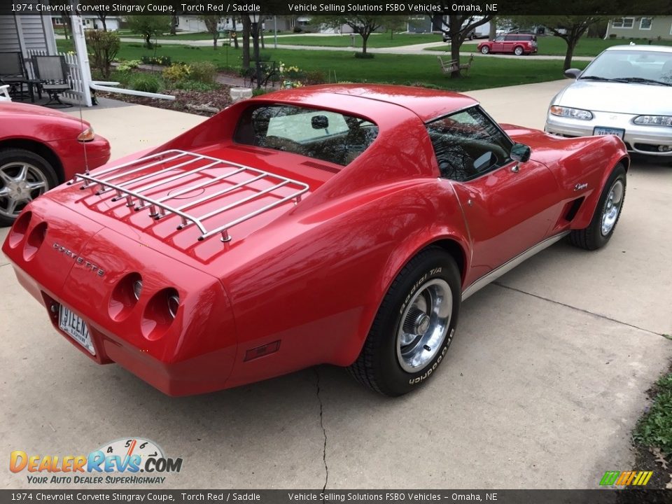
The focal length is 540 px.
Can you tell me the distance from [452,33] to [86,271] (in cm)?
1922

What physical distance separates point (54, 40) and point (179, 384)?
1393 cm

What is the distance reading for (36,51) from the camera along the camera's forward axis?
12.7 m

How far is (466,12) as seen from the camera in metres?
17.8

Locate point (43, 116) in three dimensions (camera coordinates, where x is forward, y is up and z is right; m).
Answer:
(4.92, 1.23, -2.65)

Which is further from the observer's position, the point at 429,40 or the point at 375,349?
the point at 429,40

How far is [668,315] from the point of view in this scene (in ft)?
11.9

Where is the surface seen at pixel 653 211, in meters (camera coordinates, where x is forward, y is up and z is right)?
(5.64, 0.43, 3.30)

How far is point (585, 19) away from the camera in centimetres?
1964

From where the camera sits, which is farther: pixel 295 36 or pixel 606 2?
pixel 295 36

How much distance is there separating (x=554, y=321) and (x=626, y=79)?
18.1 ft

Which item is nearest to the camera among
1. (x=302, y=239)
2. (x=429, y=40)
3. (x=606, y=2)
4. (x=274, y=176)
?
(x=302, y=239)

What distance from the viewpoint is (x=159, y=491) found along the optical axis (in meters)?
2.23

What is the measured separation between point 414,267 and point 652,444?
135 cm

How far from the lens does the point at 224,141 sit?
342 cm

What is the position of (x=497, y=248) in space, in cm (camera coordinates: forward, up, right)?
(321, 2, 95)

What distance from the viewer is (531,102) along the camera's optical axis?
12648mm

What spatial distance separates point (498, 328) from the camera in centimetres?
342

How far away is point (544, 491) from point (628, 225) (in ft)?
12.5

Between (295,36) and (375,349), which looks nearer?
(375,349)

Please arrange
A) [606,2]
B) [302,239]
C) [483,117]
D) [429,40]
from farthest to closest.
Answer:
[429,40], [606,2], [483,117], [302,239]

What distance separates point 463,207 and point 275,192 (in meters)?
0.99

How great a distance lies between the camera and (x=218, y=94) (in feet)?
42.5
